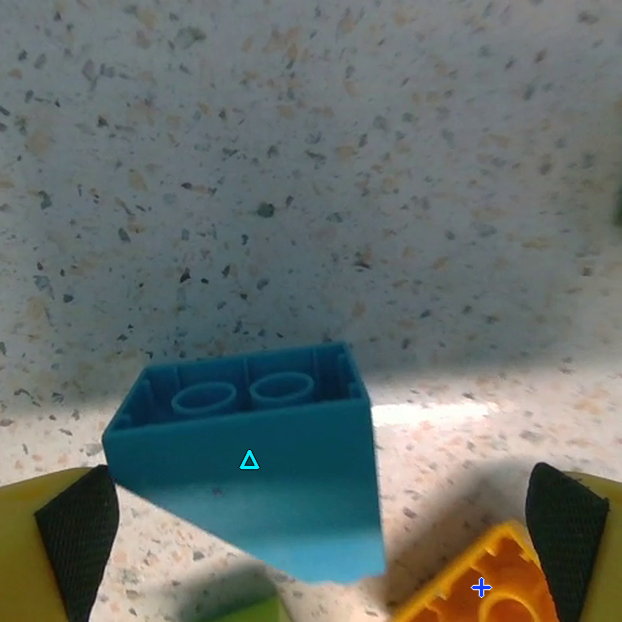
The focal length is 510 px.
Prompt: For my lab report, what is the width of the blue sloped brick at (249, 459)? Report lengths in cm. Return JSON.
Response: {"answer_cm": 4.6}

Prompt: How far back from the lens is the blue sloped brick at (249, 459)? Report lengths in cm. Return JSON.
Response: {"answer_cm": 9.0}

